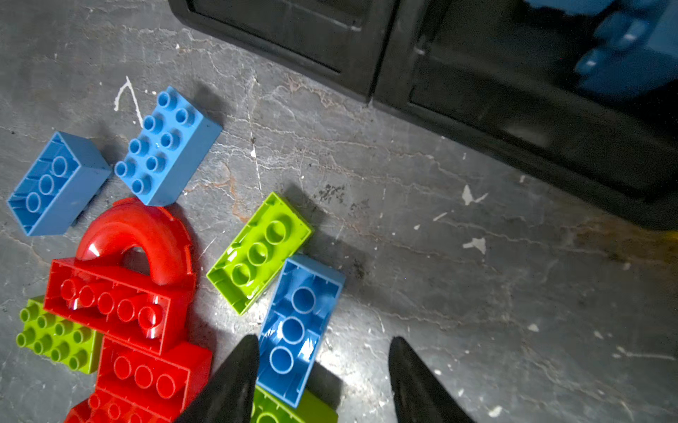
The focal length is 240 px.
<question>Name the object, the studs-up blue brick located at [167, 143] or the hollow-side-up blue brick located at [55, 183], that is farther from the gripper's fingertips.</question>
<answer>hollow-side-up blue brick</answer>
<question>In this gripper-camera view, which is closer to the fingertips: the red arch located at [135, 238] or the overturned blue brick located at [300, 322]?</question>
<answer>overturned blue brick</answer>
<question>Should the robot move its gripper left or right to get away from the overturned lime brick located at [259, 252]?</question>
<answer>right</answer>
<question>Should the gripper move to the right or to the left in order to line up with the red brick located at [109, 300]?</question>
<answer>left</answer>
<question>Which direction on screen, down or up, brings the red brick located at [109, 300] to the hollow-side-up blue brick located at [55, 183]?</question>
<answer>up</answer>
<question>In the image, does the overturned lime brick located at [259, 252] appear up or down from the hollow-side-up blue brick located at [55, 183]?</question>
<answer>down</answer>
